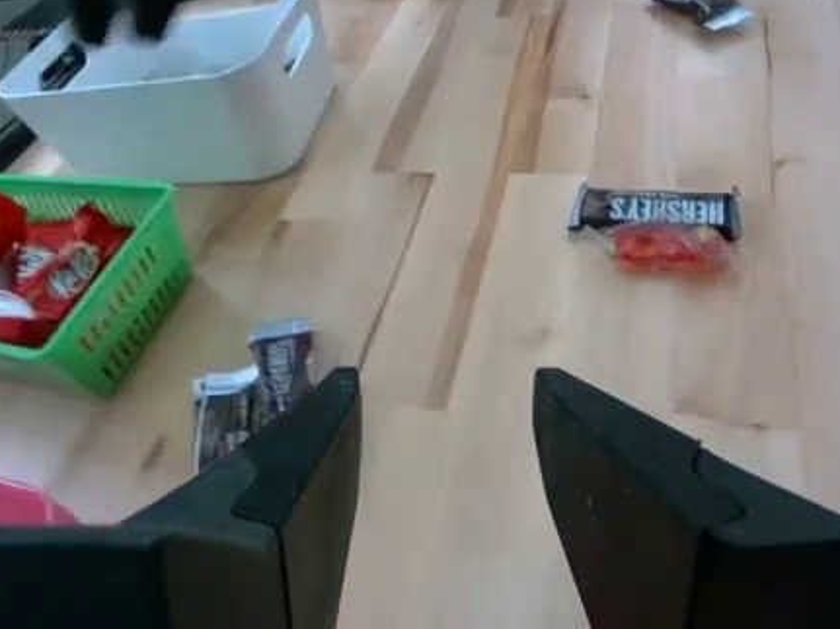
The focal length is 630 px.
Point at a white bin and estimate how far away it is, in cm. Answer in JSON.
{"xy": [188, 110], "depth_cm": 36.6}
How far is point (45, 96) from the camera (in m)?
0.38
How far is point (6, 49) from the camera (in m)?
3.22
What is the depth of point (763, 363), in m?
0.25
